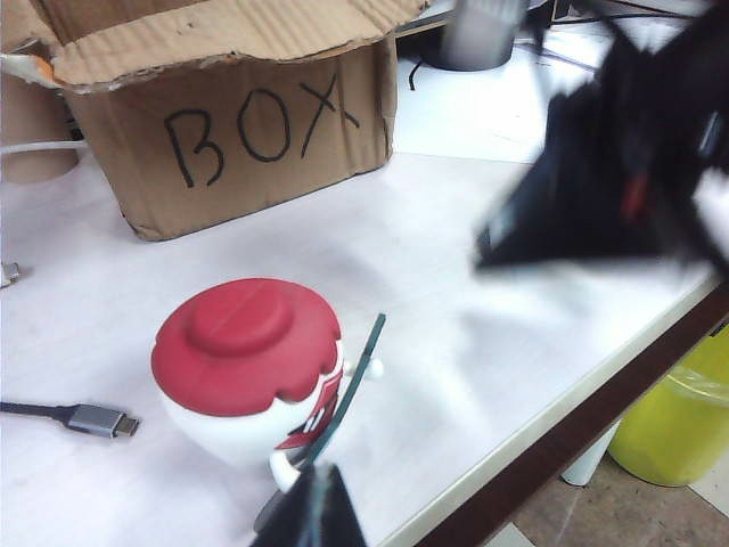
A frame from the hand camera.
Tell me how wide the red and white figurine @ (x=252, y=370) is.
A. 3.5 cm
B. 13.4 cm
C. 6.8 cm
C.
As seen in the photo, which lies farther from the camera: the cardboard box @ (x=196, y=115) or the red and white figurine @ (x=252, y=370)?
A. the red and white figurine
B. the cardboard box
B.
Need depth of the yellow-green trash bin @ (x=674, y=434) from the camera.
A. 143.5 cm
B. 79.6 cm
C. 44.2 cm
B.
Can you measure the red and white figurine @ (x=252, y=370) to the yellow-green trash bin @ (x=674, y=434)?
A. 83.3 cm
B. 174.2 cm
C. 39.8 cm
A.
